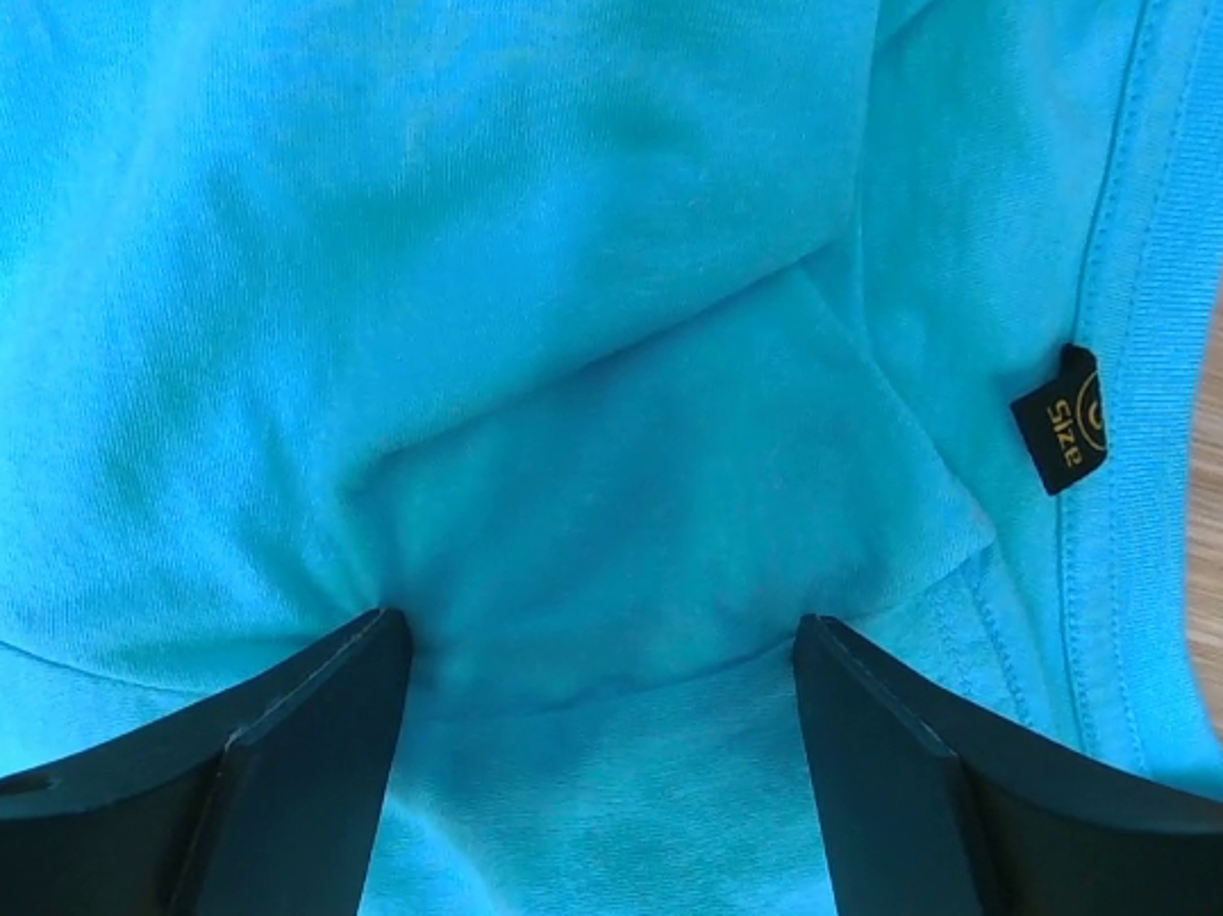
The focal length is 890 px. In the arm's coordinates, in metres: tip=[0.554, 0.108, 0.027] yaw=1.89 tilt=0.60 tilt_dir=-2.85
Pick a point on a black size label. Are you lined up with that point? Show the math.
Black size label: pixel (1062, 419)
Going straight down, the gripper lands at: (593, 631)
Offset right in the picture ≈ 0.072 m
Offset up in the picture ≈ 0.037 m
Picture right, in the arm's axes = (cos(yaw), sin(yaw)) = (cos(1.89), sin(1.89)) = (-0.314, 0.949)
Picture up, in the arm's axes = (-sin(yaw), cos(yaw)) = (-0.949, -0.314)
Move = offset right × picture right + offset up × picture up = 0.072 × (-0.314, 0.949) + 0.037 × (-0.949, -0.314) = (-0.058, 0.057) m
Target = tip + move = (0.554, 0.108) + (-0.058, 0.057) = (0.496, 0.165) m
Distance to move = √((-0.058)² + 0.057²) = 0.081 m
Lined up (within 0.02 m)? 0.081 ≥ 0.02, so no
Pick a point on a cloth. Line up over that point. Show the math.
Cloth: pixel (564, 276)
Going straight down, the gripper lands at: (593, 631)
Offset right in the picture ≈ -0.004 m
Offset up in the picture ≈ 0.058 m
Picture right, in the arm's axes = (cos(yaw), sin(yaw)) = (cos(1.89), sin(1.89)) = (-0.314, 0.949)
Picture up, in the arm's axes = (-sin(yaw), cos(yaw)) = (-0.949, -0.314)
Move = offset right × picture right + offset up × picture up = -0.004 × (-0.314, 0.949) + 0.058 × (-0.949, -0.314) = (-0.054, -0.022) m
Target = tip + move = (0.554, 0.108) + (-0.054, -0.022) = (0.500, 0.086) m
Distance to move = √((-0.054)² + (-0.022)²) = 0.058 m
Lined up to begin with (within 0.02 m)? 0.058 ≥ 0.02, so no
